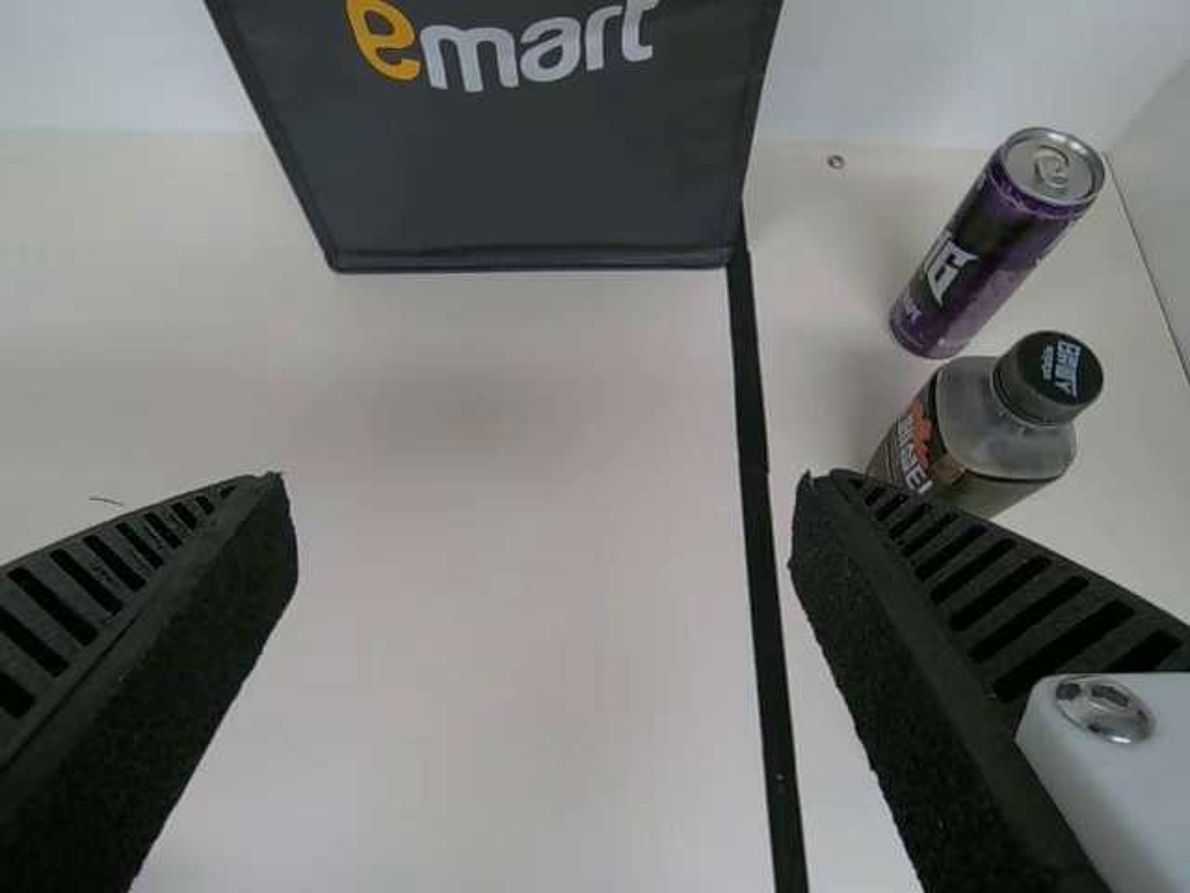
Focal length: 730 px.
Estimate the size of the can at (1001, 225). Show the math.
Actual size: about 15.6 cm
Edges: (898, 341), (1077, 140)
Size in pixels = sqrt((1077 - 898)^2 + (341 - 140)^2) = 269 px
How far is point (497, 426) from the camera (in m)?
0.479
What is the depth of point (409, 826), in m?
0.380
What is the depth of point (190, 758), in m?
0.082
